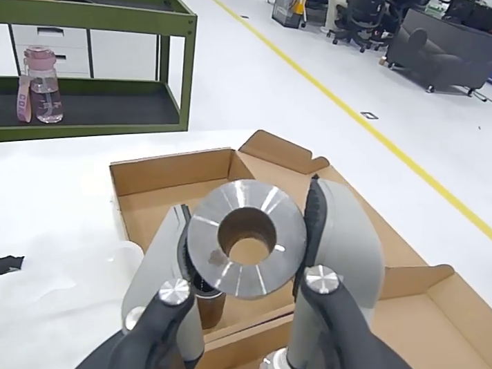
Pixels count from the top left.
Relative to the camera, the metal bushing at (241,209) sits at a depth of 4.4 inches.
Side to side, the width of the metal bushing at (241,209) is about 1.5 inches.
